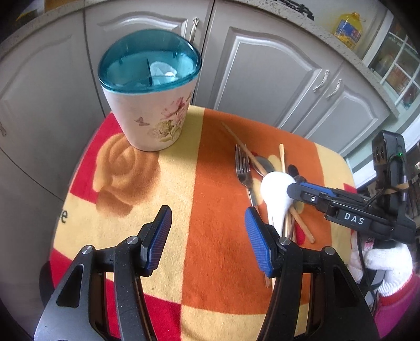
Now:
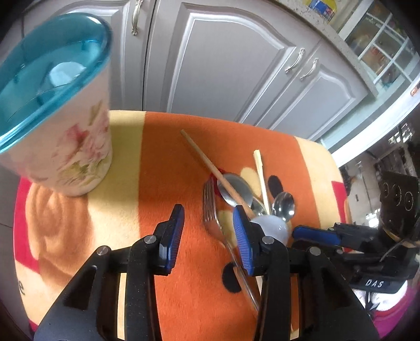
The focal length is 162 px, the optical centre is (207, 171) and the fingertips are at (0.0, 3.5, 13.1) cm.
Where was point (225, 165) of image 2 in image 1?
[258, 150]
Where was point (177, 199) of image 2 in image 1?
[223, 164]
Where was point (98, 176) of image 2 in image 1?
[171, 140]
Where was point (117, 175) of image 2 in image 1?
[183, 143]
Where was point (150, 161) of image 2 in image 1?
[207, 139]
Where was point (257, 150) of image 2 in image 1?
[281, 144]
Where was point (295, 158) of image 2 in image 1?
[312, 156]
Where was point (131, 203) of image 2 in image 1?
[192, 161]
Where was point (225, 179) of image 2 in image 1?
[256, 159]
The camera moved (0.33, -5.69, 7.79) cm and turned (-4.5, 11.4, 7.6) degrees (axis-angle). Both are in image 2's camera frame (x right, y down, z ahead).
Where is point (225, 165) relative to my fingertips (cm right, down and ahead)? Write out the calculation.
Match in image 1: (258, 150)
Lens distortion: small
Without the rotation = (258, 150) rotated by (4.5, -11.4, -7.6) degrees = (221, 134)
Shift in y = 134 - 165 = -31 px
Pixels from centre = 134 - 171 = -37 px
Depth = (focal length × move down - pixels from centre × move ahead) / shift = (162 × (-5.69) - (-37) × 7.79) / (-31) = (-921.78 - (-288.23)) / (-31) = -633.55 / (-31) = 20.4 cm
Right of the camera = (x - centre x) × depth / focal length = (225 - 207) × 20.4 / 162 = 2.3 cm
Down from the camera = (y - centre y) × depth / focal length = (165 - 171) × 20.4 / 162 = -0.8 cm
Offset = (right, down, depth) - fingertips = (2.3, -0.8, 20.4) - (0.0, 3.5, 13.1) = (2.3, -4.3, 7.3) cm
Between the fingers? no
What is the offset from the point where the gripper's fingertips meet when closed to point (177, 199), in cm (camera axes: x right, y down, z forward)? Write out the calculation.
Match in image 1: (223, 164)
Lens distortion: small
Without the rotation = (223, 164) rotated by (4.5, -11.4, -7.6) degrees = (189, 151)
Shift in y = 151 - 199 = -48 px
Pixels from centre = 151 - 171 = -20 px
Depth = (focal length × move down - pixels from centre × move ahead) / shift = (162 × (-5.69) - (-20) × 7.79) / (-48) = (-921.78 - (-155.8)) / (-48) = -765.98 / (-48) = 16.0 cm
Right of the camera = (x - centre x) × depth / focal length = (177 - 207) × 16.0 / 162 = -3.0 cm
Down from the camera = (y - centre y) × depth / focal length = (199 - 171) × 16.0 / 162 = 2.8 cm
Offset = (right, down, depth) - fingertips = (-3.0, 2.8, 16.0) - (0.0, 3.5, 13.1) = (-3.0, -0.7, 2.9) cm
Between the fingers? no
